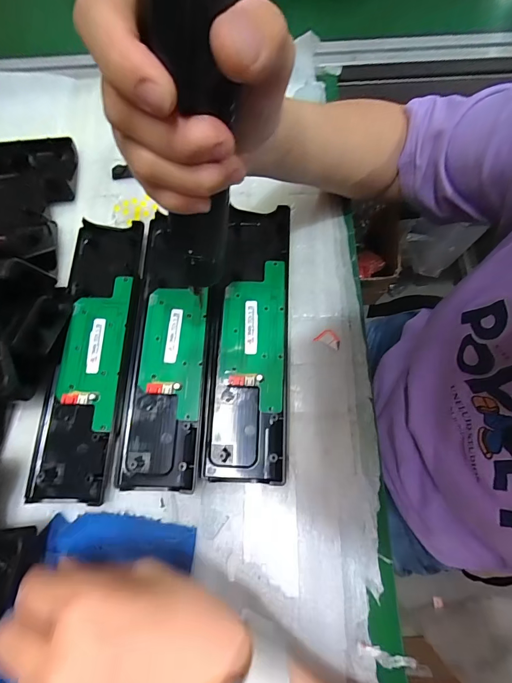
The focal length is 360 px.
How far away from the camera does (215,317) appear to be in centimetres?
32.1

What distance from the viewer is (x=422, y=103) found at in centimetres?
30.4

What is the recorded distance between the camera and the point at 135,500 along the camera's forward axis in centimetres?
28.5

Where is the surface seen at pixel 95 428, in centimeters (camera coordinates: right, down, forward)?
(-13.1, 7.1, 29.1)

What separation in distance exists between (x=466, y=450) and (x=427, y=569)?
0.846 ft

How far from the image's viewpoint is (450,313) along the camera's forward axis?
0.31 m

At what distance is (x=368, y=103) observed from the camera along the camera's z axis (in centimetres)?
30.9

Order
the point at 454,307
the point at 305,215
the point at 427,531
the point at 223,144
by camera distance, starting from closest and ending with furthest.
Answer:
the point at 223,144 → the point at 454,307 → the point at 305,215 → the point at 427,531

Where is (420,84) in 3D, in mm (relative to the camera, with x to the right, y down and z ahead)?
(202, -315, 436)

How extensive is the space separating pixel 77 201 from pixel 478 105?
1.207 ft

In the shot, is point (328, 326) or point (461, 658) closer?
point (328, 326)

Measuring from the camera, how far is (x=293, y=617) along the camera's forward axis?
0.822ft

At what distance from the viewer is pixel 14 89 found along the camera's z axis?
15.93 inches

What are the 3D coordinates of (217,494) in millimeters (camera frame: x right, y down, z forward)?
(-31, 123, 286)

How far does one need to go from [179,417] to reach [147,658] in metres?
0.16

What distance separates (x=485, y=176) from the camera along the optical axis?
0.26 m

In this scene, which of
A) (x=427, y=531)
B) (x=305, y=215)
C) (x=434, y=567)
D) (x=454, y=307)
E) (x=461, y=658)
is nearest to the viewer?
(x=454, y=307)

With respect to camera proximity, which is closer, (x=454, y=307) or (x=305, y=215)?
(x=454, y=307)

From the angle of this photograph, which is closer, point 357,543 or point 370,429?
point 357,543

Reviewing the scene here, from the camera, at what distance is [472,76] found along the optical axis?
1.409ft

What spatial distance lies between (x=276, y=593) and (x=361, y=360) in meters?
0.19

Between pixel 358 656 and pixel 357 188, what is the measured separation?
1.223ft

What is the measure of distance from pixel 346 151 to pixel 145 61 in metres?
0.20
